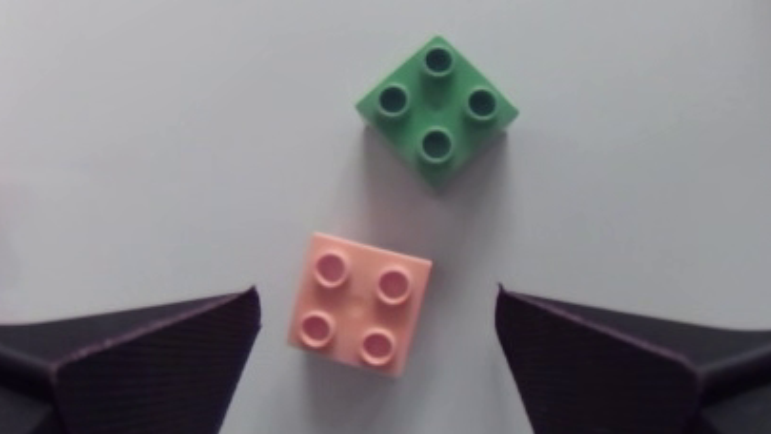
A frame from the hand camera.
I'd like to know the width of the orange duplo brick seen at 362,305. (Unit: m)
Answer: 0.03 m.
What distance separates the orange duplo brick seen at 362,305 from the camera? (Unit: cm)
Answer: 10 cm.
